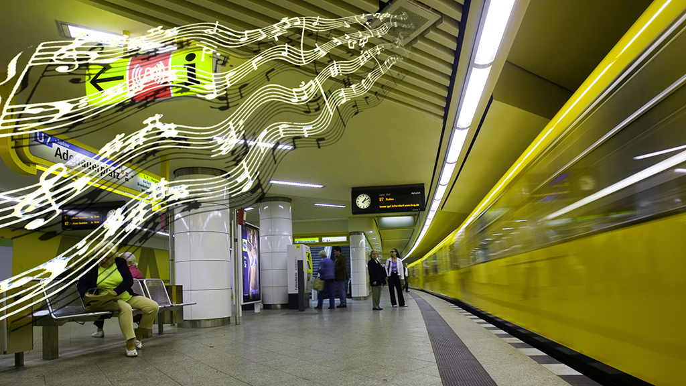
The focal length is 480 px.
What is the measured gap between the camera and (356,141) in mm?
9117

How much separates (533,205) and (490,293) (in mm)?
3818

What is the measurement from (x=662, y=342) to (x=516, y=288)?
12.2 feet

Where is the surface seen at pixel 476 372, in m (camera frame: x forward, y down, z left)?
(3.81, 1.44, -1.07)

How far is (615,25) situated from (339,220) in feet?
59.9

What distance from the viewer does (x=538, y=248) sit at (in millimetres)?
5059

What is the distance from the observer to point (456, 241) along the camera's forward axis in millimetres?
13609

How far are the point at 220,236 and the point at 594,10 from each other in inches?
301

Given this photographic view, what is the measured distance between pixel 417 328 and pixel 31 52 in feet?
20.8

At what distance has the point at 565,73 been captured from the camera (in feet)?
25.2

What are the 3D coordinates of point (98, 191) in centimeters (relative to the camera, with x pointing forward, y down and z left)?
(873, -3, 449)

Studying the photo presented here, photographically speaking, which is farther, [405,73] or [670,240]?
[405,73]

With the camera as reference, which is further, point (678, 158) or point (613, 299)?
point (613, 299)

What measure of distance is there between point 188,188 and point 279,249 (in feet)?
22.7

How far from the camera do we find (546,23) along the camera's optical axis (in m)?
6.48

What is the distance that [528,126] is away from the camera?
848 cm

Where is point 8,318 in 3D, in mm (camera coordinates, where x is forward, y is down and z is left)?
(4996, 1320, 3517)

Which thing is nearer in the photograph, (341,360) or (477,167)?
(341,360)

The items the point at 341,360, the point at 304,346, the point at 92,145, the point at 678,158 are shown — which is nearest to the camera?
the point at 678,158

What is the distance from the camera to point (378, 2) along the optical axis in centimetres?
459

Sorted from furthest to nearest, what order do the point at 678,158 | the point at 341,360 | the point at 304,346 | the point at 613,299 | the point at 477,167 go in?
the point at 477,167
the point at 304,346
the point at 341,360
the point at 613,299
the point at 678,158

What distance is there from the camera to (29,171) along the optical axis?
511 centimetres

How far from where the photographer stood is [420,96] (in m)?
6.81
